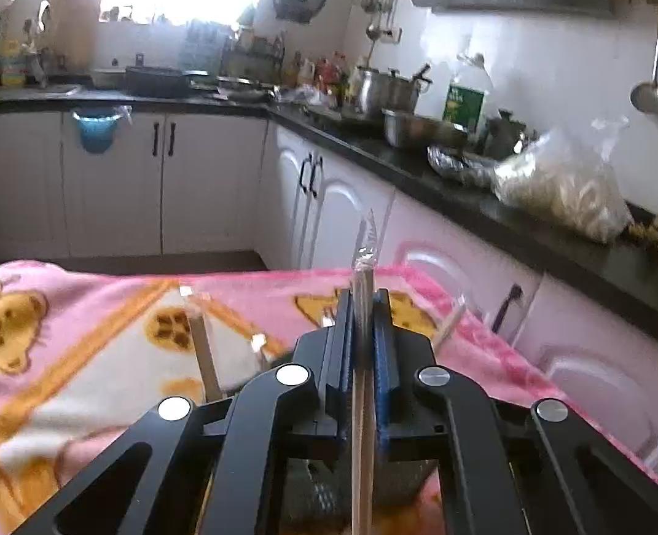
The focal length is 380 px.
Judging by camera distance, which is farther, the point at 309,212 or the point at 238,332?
the point at 309,212

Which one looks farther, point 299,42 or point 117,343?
point 299,42

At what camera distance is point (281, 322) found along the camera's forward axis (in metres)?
0.532

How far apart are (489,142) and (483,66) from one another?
12.14 inches

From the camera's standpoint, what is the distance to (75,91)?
1.140 meters

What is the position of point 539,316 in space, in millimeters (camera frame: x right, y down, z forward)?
(327, 87, 529)

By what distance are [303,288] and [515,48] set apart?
107.5 centimetres

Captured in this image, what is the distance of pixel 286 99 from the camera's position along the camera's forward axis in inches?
60.40

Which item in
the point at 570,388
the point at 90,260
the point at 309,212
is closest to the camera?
the point at 570,388

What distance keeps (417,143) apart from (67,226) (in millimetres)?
1311

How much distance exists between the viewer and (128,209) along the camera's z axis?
132.3 cm

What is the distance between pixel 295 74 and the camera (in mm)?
1733

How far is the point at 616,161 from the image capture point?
0.789 m

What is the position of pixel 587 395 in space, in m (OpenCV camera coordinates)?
(0.378, 0.210, 0.454)

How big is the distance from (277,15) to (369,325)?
6.715 feet

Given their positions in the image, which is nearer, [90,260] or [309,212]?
[309,212]

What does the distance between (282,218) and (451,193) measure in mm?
825

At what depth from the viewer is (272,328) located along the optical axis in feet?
1.699

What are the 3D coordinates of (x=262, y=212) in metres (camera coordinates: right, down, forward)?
(-0.276, -0.225, 1.547)

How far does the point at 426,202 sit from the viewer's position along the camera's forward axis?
2.336 ft

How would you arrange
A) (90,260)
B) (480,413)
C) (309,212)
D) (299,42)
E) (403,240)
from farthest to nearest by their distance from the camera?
(299,42), (90,260), (309,212), (403,240), (480,413)

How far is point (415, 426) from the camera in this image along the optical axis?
2.76 inches

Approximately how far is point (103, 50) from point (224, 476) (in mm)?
2003
